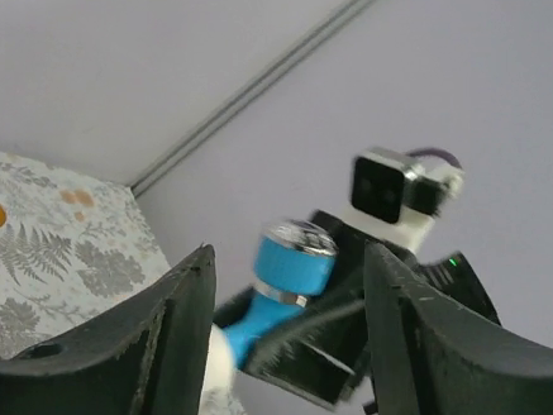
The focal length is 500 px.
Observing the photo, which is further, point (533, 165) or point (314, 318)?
point (533, 165)

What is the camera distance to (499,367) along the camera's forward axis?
0.060 metres

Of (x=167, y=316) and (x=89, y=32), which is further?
(x=89, y=32)

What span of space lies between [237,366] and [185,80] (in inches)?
27.77

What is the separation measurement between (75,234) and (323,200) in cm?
42.3

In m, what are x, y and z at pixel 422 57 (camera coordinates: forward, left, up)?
(0.879, -0.263, 0.271)

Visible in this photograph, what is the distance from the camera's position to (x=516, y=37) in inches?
32.38

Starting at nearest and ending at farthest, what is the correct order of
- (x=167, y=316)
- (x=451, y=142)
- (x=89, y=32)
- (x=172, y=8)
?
(x=167, y=316)
(x=89, y=32)
(x=172, y=8)
(x=451, y=142)

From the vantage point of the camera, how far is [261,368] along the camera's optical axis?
23.3 centimetres

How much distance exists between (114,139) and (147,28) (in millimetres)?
241

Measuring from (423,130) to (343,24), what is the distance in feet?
0.864

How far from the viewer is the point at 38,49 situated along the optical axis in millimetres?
657

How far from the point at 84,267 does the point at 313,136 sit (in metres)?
0.461

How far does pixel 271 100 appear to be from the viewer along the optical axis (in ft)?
3.203

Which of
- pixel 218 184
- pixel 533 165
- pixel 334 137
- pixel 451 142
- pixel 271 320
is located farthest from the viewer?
pixel 218 184

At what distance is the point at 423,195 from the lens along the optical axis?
314 mm

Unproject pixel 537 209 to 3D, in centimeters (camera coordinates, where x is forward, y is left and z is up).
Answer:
(78.1, -42.1, -0.3)

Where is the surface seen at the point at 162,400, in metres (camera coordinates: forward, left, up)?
(0.088, 0.020, -0.034)

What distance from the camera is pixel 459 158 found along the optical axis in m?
0.834

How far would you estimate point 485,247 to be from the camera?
0.803m

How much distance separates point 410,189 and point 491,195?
0.568 metres

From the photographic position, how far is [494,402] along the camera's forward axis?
0.052 m

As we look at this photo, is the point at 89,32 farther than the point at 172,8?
No
